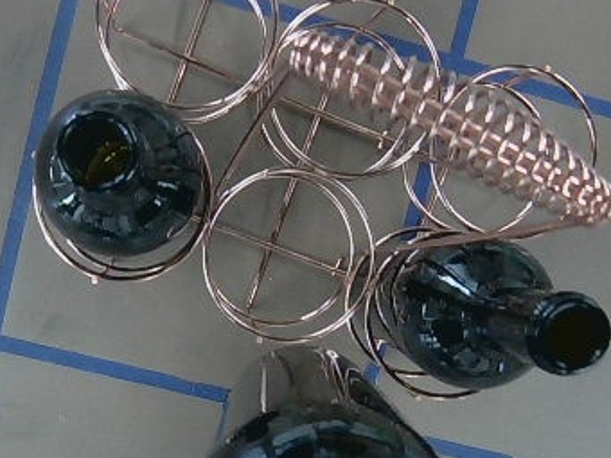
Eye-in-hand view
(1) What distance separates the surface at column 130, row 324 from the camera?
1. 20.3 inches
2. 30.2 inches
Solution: 1.
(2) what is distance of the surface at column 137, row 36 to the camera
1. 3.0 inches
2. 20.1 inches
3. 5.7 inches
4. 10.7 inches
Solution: 2.
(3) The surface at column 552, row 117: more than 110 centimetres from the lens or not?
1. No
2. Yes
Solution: 1.
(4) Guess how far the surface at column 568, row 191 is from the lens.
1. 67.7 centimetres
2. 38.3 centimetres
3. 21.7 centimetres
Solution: 3.
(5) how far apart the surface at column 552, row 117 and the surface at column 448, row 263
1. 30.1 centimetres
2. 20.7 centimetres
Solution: 2.
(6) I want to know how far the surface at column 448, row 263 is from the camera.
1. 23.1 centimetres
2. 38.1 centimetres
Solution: 2.
